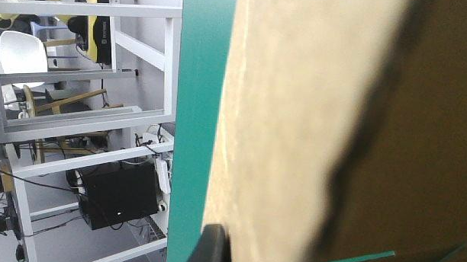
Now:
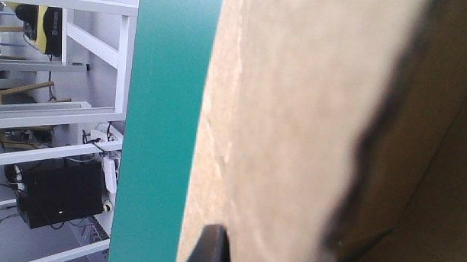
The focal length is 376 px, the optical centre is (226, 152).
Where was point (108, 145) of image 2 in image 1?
[160, 147]
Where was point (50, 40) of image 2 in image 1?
[101, 49]
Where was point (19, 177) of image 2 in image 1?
[79, 182]
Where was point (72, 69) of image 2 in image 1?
[122, 75]
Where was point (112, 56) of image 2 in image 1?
[159, 60]
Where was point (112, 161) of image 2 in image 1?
[164, 162]
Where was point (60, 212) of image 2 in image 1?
[119, 213]
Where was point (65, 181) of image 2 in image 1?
[121, 184]
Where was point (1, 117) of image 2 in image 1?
[61, 125]
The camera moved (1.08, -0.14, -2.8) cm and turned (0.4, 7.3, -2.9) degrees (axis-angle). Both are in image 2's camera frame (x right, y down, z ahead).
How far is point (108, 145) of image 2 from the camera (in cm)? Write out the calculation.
In image 1: (160, 147)
Lens distortion: small
With the camera's turn undone = (160, 147) rotated by (-0.4, -7.3, 2.9) degrees = (110, 145)
Shift in x = 110 - 108 = 2 px, too small to triangulate
Depth ≈ 228.5 cm
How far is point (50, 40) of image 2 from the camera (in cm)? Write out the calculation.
In image 1: (101, 49)
Lens distortion: small
With the camera's turn undone = (101, 49) rotated by (-0.4, -7.3, 2.9) degrees = (51, 39)
Shift in x = 51 - 50 = 1 px, too small to triangulate
Depth ≈ 317.1 cm
